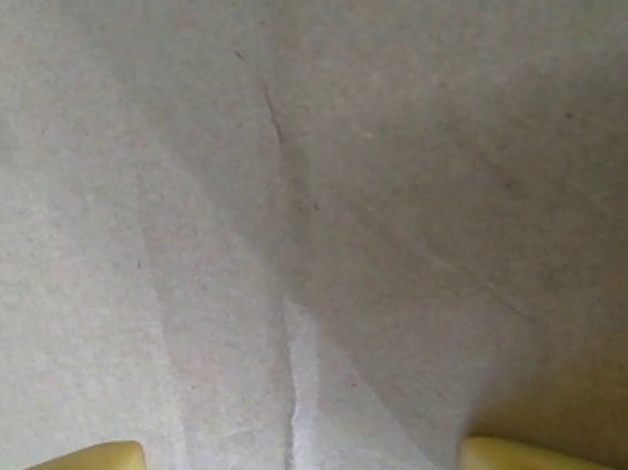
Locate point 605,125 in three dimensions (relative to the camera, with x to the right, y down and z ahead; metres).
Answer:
(0.025, -0.009, 0.062)

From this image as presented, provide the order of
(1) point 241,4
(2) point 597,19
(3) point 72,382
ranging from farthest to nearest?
(3) point 72,382
(1) point 241,4
(2) point 597,19

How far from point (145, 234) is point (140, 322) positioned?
2.3 cm

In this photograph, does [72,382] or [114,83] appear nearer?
[114,83]

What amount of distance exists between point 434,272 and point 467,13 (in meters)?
0.030

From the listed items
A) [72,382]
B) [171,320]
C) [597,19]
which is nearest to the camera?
[597,19]

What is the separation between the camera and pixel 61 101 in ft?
0.367

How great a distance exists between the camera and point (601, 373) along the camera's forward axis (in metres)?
0.076

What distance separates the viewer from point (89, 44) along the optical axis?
0.328 feet

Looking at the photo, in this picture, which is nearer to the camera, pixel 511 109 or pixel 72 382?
pixel 511 109

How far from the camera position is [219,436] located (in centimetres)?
13.5

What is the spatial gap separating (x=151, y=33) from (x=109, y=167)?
0.029 meters

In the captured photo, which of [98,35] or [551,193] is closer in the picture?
[551,193]

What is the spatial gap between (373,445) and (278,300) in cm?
2.6

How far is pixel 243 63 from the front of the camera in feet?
0.274

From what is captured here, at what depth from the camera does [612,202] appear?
0.065 m

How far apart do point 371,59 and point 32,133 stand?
74 mm

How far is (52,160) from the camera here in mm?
122

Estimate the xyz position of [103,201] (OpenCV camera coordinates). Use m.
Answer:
(-0.035, -0.006, 0.119)

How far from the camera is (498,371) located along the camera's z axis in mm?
84

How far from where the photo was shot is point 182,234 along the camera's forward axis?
109mm

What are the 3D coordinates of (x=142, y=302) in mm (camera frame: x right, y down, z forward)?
(-31, 12, 127)
